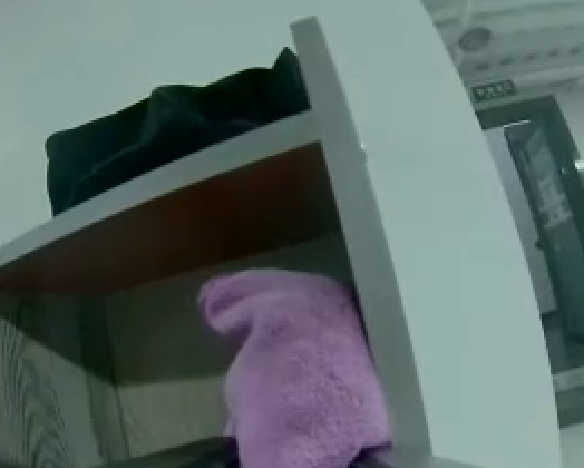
**Question:** i need the depth for the spot at x=458, y=232
Round it.
**Answer:** Around 21 cm.

**Question:** i need the depth for the purple cloth near x=297, y=366
Round it.
**Answer:** Around 9 cm.

**Question:** i need the depth for the spot at x=94, y=437
Round it.
**Answer:** Around 23 cm.

**Question:** i need the depth for the spot at x=569, y=330
Round it.
**Answer:** Around 262 cm.

**Question:** i need the depth for the spot at x=544, y=293
Round it.
**Answer:** Around 284 cm.

**Question:** i need the depth for the spot at x=215, y=293
Round it.
**Answer:** Around 12 cm.

